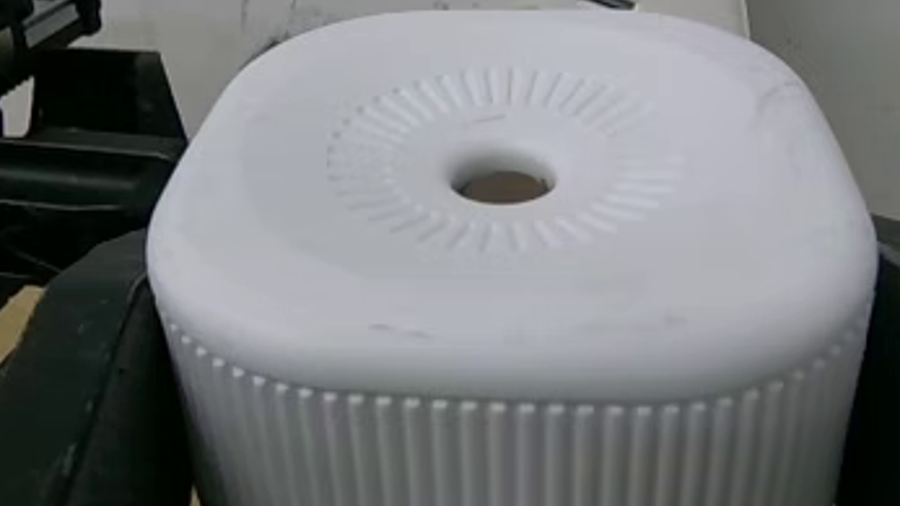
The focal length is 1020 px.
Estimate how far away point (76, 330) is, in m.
0.074
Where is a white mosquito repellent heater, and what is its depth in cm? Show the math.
Pixel: (509, 291)
Edge pixels: (180, 385), (857, 385)
Size in the image = 857 - 180 = 677 px
Real size ~ 4.9 cm
Depth = focal length * real size / size in the image = 1020 * 4.9 / 677 = 7.4 cm
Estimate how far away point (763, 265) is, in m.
0.070
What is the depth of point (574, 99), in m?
0.095
